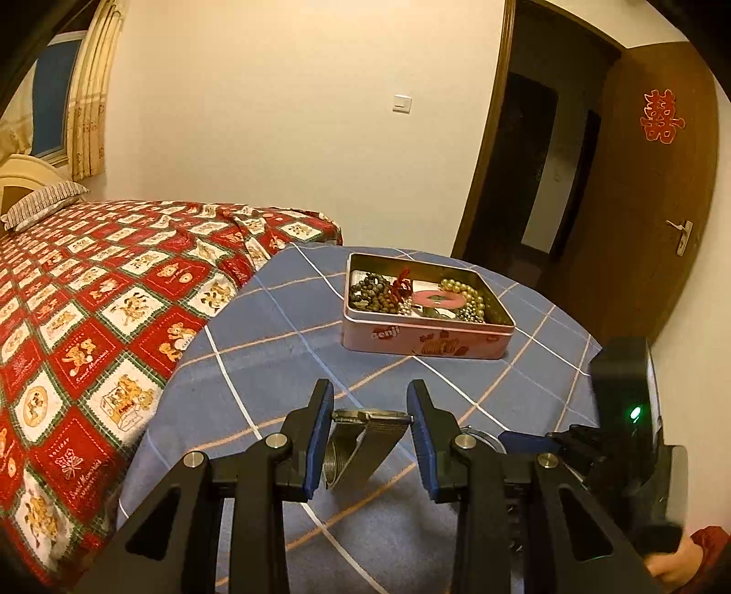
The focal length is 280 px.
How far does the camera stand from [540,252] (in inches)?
115.27

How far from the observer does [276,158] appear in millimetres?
1373

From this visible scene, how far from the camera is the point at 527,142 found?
225.8 cm

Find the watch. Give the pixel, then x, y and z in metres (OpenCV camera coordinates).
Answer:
(365, 418), at (-0.001, 0.040, 0.104)

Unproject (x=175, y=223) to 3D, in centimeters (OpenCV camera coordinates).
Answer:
(-44.3, -21.0, 51.1)

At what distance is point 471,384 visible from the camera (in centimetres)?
27.6

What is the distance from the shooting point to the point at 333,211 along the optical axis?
1.516 metres

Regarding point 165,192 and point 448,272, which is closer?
point 448,272

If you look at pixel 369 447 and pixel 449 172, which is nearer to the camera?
pixel 369 447

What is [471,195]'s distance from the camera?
1.341 meters

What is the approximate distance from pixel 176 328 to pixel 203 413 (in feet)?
0.469

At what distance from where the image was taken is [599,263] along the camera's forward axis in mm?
1149

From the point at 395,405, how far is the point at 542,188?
3357 mm

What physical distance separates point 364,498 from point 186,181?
2.108 meters

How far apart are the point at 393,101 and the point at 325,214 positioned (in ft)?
2.458

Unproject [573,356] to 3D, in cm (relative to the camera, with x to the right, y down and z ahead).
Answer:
(30.7, 6.2, 33.6)

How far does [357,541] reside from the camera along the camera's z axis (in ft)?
0.436

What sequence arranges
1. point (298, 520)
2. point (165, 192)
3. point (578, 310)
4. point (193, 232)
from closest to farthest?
point (298, 520) < point (193, 232) < point (578, 310) < point (165, 192)
